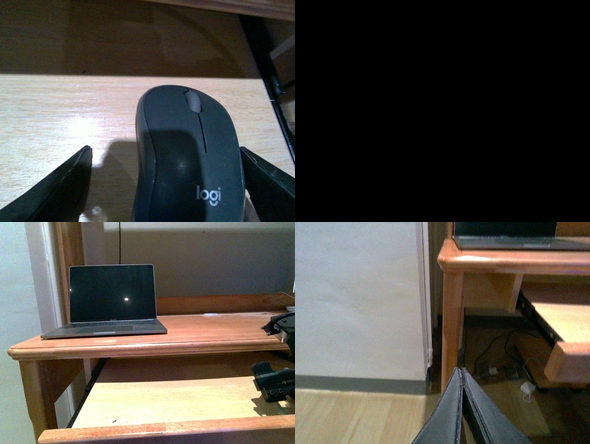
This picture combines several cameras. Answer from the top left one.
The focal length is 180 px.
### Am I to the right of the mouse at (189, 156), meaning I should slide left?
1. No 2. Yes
1

